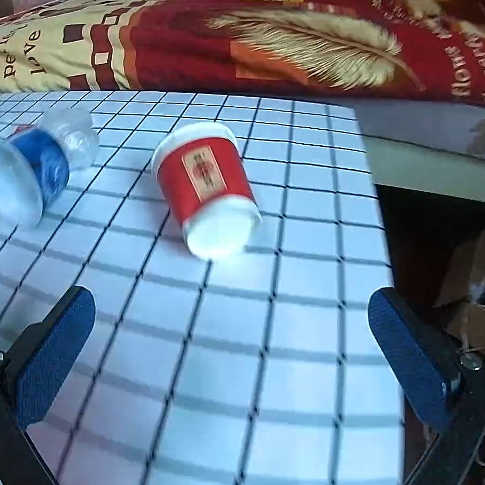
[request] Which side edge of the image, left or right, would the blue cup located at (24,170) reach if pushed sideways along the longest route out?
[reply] Right
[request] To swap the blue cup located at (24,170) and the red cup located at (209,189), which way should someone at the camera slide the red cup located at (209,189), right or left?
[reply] Left
